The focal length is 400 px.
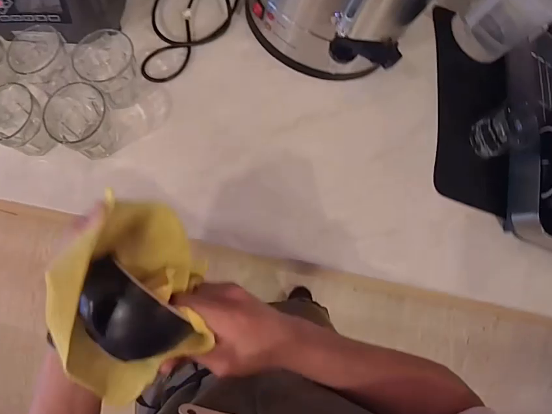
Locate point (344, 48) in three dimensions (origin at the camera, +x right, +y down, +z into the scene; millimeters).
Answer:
(85, -184, 438)

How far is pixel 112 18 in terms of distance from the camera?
536 mm

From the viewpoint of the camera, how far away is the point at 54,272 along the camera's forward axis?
0.235 meters

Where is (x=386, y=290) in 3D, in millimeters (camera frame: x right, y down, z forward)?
(438, 313, 1498)

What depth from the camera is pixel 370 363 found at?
0.361 metres

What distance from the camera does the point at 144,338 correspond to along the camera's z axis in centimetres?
28.6

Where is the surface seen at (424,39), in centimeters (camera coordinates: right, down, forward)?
(29.6, -32.1, 68.8)

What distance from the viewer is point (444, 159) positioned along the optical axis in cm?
64.9

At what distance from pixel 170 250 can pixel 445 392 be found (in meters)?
0.320

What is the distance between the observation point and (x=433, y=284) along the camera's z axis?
0.617m

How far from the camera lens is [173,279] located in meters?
0.286

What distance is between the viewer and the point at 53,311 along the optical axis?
0.236 metres

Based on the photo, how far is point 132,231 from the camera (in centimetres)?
28.1

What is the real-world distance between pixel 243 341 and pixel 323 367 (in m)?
0.087
